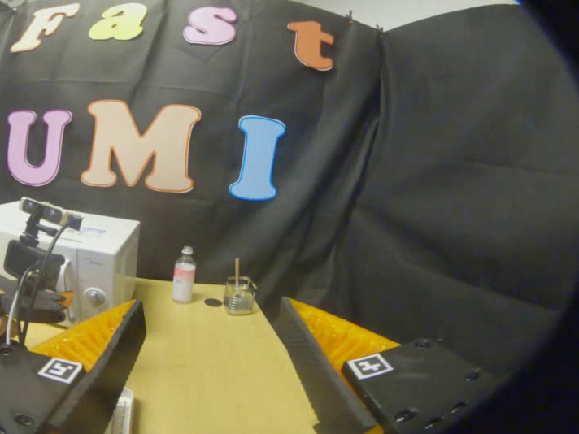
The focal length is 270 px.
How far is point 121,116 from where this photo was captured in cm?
61.6

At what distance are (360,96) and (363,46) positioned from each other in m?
0.288

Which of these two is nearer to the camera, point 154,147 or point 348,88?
point 154,147

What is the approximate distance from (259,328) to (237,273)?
0.680 feet

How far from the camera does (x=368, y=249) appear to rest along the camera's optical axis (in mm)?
895

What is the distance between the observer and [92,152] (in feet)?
1.985

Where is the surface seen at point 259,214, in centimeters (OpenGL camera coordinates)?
(-10.0, 0.8, -87.6)

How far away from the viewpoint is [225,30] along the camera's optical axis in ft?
2.211

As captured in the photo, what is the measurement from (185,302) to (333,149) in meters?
0.748

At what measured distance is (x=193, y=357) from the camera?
1.539 ft

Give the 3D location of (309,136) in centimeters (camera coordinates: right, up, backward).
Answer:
(8.1, 31.4, -87.4)

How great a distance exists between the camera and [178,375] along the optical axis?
39.6cm

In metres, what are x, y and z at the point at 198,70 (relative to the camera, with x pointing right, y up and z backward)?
(-0.261, 0.539, -0.677)

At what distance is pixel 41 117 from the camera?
0.490 metres

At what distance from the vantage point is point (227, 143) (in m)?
0.769

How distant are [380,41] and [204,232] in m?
1.191

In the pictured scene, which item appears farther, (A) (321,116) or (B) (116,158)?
(A) (321,116)

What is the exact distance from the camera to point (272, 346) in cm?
58.4

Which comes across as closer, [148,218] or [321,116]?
[148,218]

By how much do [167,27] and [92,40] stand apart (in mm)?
282

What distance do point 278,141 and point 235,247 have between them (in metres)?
0.432
